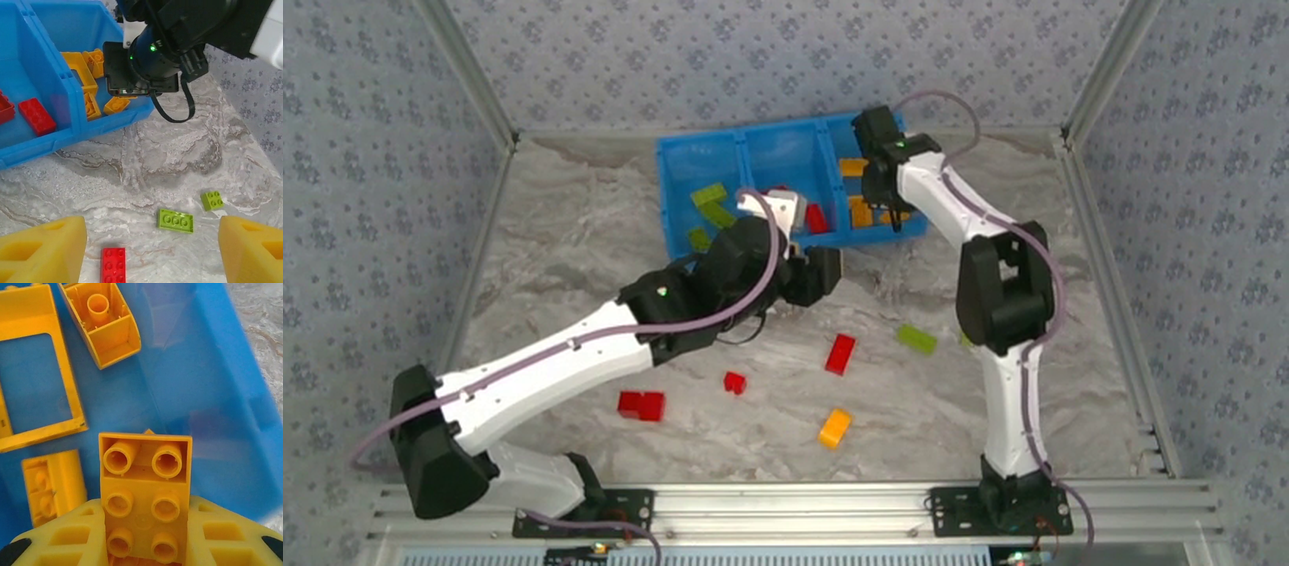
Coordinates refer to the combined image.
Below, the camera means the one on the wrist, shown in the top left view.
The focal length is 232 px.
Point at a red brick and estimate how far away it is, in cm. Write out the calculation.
Pixel: (113, 265)
Edge pixels: (101, 264), (126, 264)
Size in the image = 126 − 101 = 25 px
True size ≈ 3.3 cm
Distance = focal length × true size ÷ size in the image = 232 × 3.3 ÷ 25 = 30.6 cm
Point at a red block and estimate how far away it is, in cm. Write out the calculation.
Pixel: (37, 116)
Edge pixels: (29, 122), (46, 110)
Size in the image = √((46 − 29)² + (122 − 110)²) = 21 px
True size ≈ 3.5 cm
Distance = focal length × true size ÷ size in the image = 232 × 3.5 ÷ 21 = 38.7 cm
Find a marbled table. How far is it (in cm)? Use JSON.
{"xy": [134, 171], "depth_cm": 42.3}
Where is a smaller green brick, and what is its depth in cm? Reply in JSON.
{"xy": [212, 200], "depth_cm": 43.1}
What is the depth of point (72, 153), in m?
0.39
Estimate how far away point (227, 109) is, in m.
0.63
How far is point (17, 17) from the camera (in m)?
0.37
